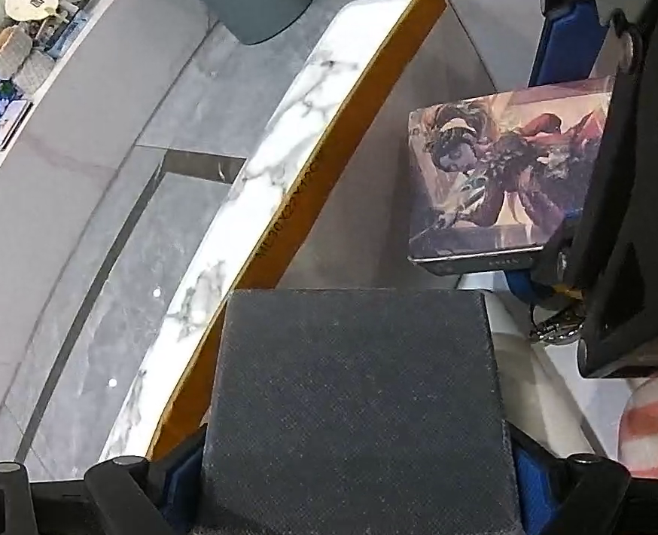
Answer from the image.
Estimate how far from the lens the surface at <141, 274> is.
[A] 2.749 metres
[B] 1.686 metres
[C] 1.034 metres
C
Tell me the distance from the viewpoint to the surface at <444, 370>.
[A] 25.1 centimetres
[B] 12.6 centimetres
B
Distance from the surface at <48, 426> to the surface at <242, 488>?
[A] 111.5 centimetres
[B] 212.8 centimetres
A
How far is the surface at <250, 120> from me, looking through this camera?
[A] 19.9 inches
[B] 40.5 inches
B
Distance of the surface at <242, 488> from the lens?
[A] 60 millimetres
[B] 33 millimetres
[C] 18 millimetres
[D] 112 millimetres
D
